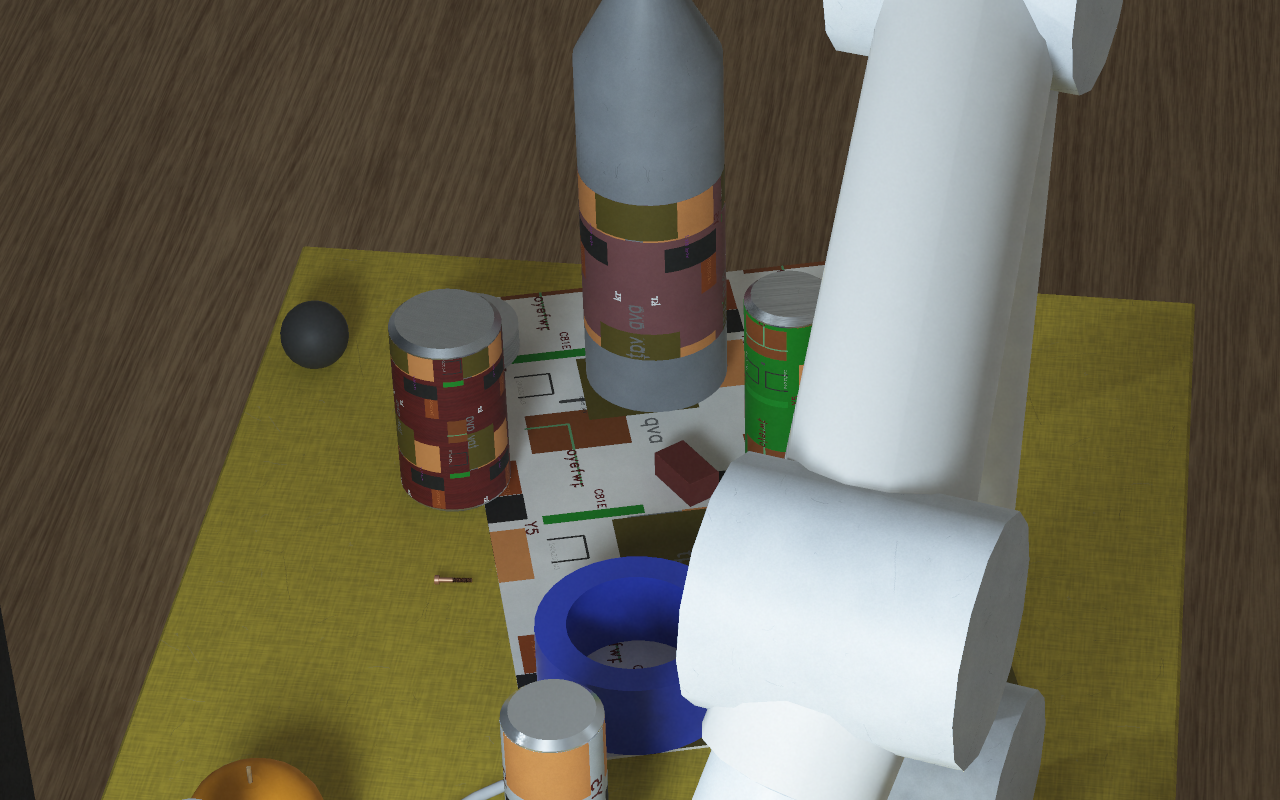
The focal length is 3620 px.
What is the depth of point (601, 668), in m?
1.972
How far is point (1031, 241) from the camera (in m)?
1.666
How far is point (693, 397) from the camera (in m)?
2.224
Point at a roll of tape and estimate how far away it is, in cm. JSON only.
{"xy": [614, 617], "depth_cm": 204.7}
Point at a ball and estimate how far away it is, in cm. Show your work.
Position in the image: (314, 334)
Edges: (280, 335), (348, 335)
Apparent size = 348 - 280 = 68 px
Actual size ≈ 4.2 cm
Distance = focal length × actual size / apparent size = 3620 × 4.2 / 68 = 223.6 cm
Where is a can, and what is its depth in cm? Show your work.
Position in the image: (450, 399)
Edges: (442, 289), (457, 510)
Apparent size = √((457 - 442)² + (510 - 289)²) = 222 px
Actual size ≈ 13.3 cm
Distance = focal length × actual size / apparent size = 3620 × 13.3 / 222 = 216.9 cm
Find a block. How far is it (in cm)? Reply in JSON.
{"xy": [686, 473], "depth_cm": 214.8}
